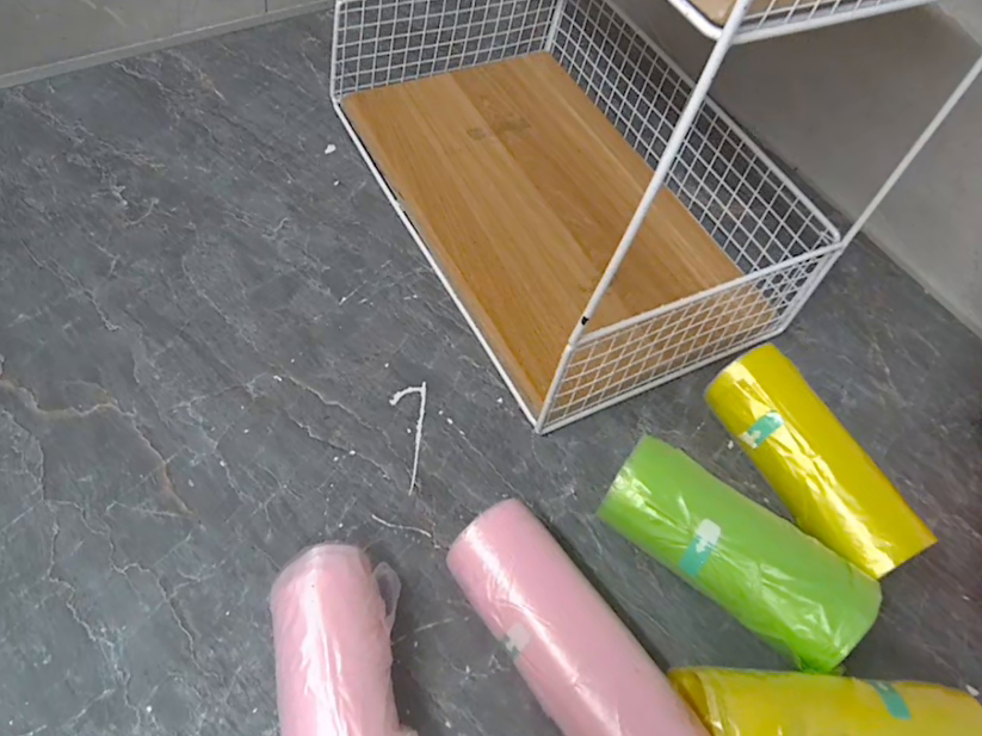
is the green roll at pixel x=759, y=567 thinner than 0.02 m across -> no
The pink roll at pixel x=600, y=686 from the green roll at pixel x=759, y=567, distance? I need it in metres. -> 0.104
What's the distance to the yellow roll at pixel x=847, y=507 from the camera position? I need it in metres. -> 0.424
